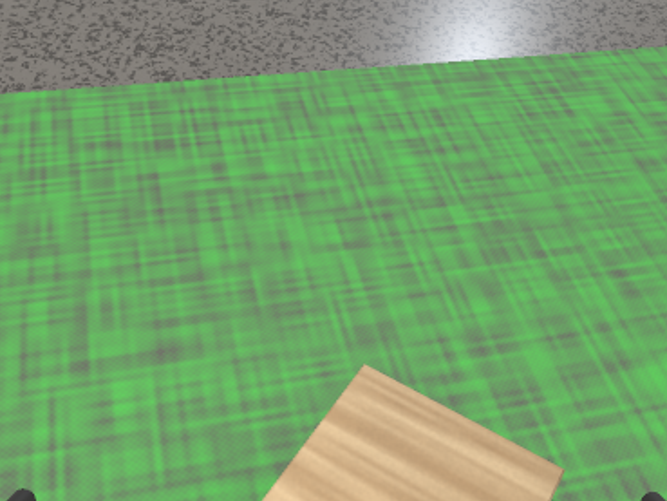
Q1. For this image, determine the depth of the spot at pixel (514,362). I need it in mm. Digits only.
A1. 197

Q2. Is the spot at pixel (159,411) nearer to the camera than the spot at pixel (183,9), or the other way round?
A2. spot at pixel (159,411)

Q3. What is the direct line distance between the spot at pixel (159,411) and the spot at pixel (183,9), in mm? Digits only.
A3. 171

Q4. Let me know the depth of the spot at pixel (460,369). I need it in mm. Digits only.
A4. 195

